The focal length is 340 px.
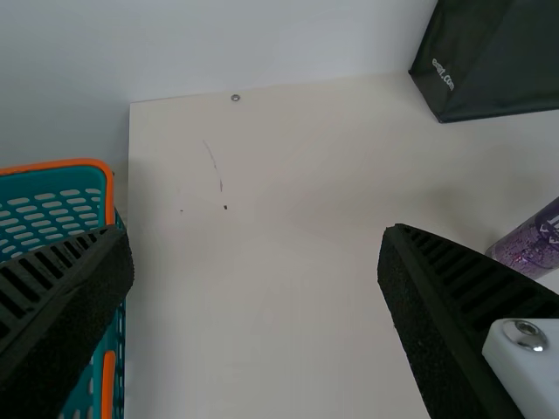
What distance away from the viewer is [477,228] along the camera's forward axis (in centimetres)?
44.7

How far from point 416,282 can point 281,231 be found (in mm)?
351

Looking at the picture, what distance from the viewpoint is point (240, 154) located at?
49.7 centimetres

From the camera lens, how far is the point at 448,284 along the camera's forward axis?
3.33 inches

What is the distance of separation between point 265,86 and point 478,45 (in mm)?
315

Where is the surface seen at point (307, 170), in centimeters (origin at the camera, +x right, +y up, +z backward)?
(3.9, 4.8, -48.7)

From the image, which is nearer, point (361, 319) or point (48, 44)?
point (361, 319)

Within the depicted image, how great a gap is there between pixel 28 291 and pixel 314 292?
341 mm

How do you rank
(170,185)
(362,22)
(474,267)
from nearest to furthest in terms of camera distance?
(474,267)
(170,185)
(362,22)

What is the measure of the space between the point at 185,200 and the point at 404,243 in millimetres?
390

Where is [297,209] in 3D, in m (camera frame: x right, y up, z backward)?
(0.024, -0.007, -0.454)

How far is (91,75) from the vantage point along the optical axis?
0.492m

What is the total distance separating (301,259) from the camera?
1.370 ft

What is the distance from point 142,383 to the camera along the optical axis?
345mm

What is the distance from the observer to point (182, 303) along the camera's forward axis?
0.387 metres

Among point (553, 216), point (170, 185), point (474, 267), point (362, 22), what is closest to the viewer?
point (474, 267)

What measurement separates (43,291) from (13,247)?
56.0 cm

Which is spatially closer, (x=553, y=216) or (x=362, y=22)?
(x=553, y=216)

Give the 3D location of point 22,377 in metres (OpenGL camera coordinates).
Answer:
(-0.050, -0.033, -0.065)

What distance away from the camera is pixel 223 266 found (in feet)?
1.345

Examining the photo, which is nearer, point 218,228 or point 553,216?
point 553,216

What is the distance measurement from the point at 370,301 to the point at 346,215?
0.116 metres

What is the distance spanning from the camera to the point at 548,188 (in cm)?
48.5
